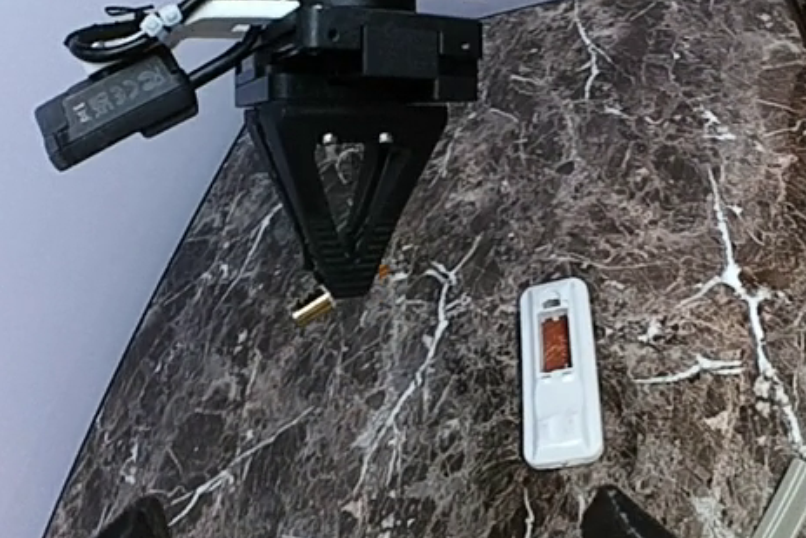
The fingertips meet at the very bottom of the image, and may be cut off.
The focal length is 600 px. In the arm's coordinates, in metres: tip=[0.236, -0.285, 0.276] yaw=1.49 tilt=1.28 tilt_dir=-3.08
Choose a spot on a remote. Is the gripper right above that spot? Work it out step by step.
Remote: at (789, 505)
Where the gripper would land: below the image
Error right in the image ≈ 0.118 m
Error up in the image ≈ 0.035 m
Image right, in the arm's axes = (cos(yaw), sin(yaw)) = (cos(1.49), sin(1.49)) = (0.081, 0.997)
Image up, in the arm's axes = (-sin(yaw), cos(yaw)) = (-0.997, 0.081)
Move = error right × image right + error up × image up = 0.118 × (0.081, 0.997) + 0.035 × (-0.997, 0.081) = (-0.025, 0.120) m
New position = tip + move = (0.236, -0.285) + (-0.025, 0.120) = (0.211, -0.165) m
Length of the move = √((-0.025)² + 0.120²) = 0.123 m
Lined up (within 0.02 m)? 0.123 ≥ 0.02, so no
